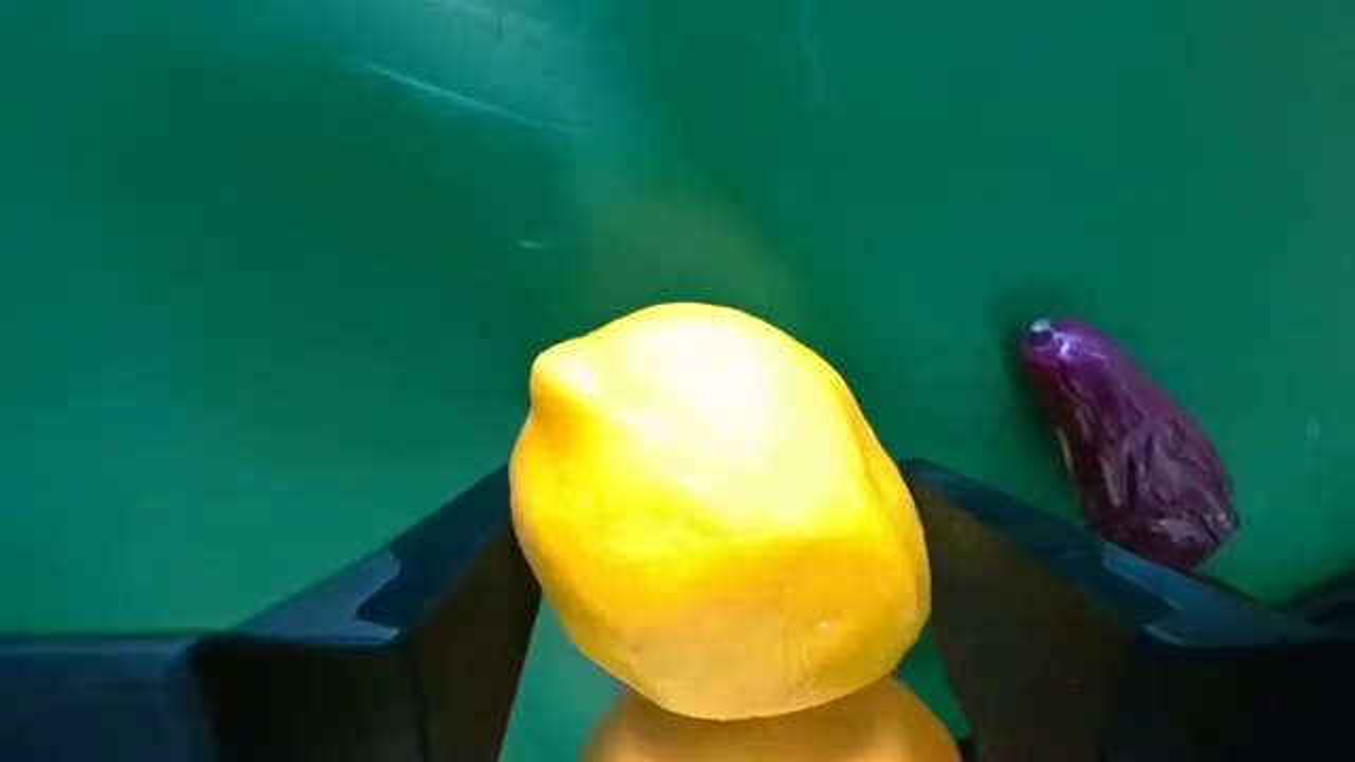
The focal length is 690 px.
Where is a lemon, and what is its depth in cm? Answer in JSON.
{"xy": [716, 528], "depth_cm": 7.5}
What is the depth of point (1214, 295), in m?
0.12
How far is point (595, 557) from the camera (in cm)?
7.9
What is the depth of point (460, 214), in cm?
10.5
